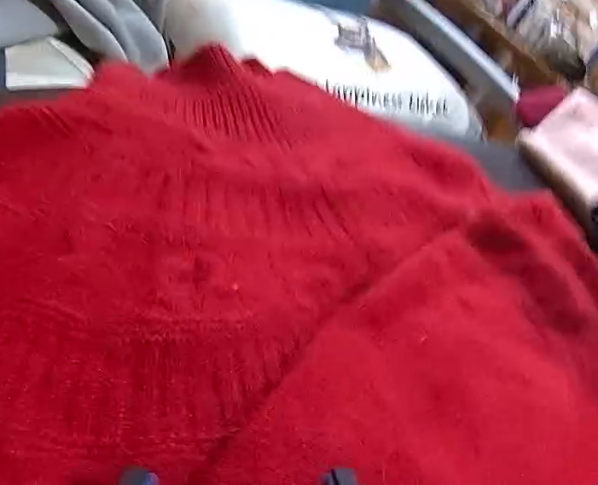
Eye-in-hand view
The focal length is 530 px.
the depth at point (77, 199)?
0.173 meters
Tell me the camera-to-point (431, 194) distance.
0.284 meters
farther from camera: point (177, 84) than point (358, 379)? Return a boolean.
true
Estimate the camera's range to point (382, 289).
0.210 meters
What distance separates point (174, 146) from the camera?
0.219 meters
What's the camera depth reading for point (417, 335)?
0.206 meters
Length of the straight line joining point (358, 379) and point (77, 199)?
0.117 meters
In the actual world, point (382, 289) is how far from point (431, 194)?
0.096 meters
